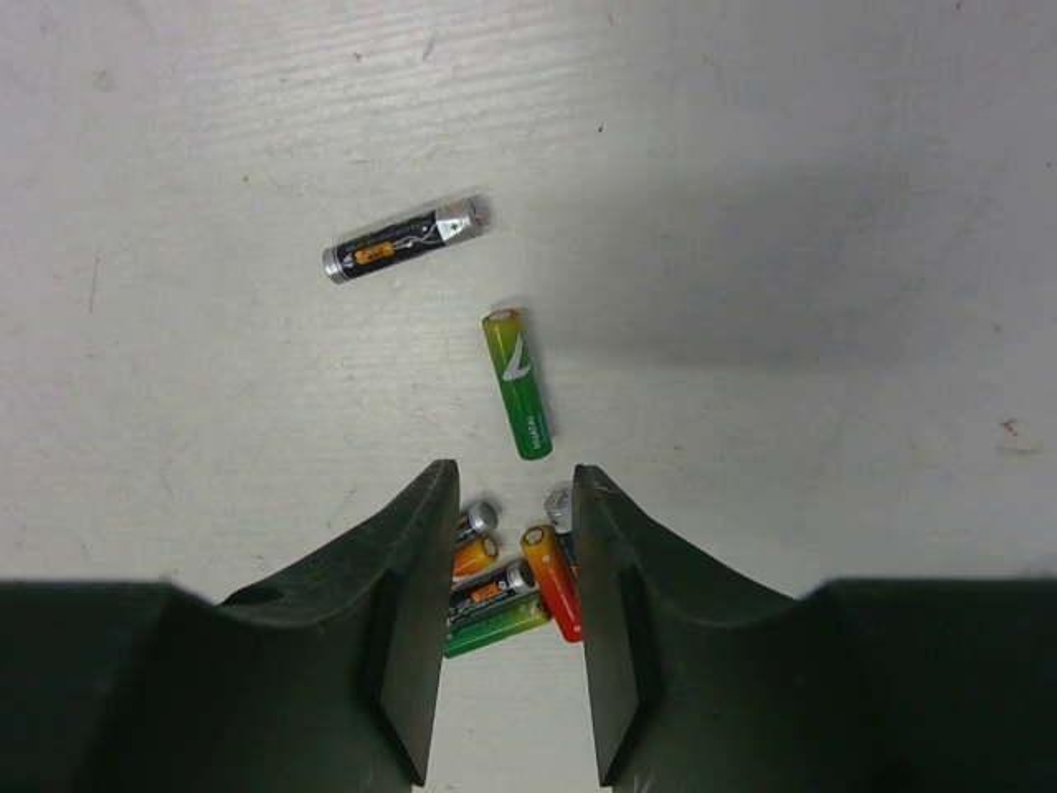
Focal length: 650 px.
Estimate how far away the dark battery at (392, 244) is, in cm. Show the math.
Real span ≈ 4.3 cm
Opposite edges: (323, 268), (480, 214)
Span in pixels = √((480 - 323)² + (268 - 214)²) = 166 px
Distance from the camera = focal length × real span / span in pixels = 650 × 4.3 / 166 = 16.8 cm
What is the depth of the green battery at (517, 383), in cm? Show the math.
Real span ≈ 4.3 cm
Opposite edges: (499, 310), (536, 457)
Span in pixels = √((536 - 499)² + (457 - 310)²) = 152 px
Distance from the camera = focal length × real span / span in pixels = 650 × 4.3 / 152 = 18.4 cm
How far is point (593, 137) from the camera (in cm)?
15.4
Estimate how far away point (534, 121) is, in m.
0.15
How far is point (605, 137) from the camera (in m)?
0.15
